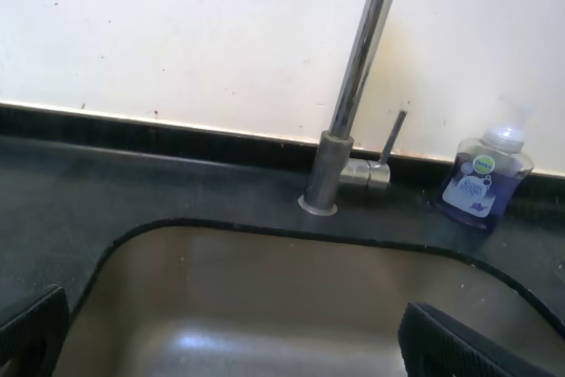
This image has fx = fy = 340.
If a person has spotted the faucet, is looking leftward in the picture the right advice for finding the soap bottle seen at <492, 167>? no
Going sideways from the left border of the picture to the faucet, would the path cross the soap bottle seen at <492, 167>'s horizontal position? no
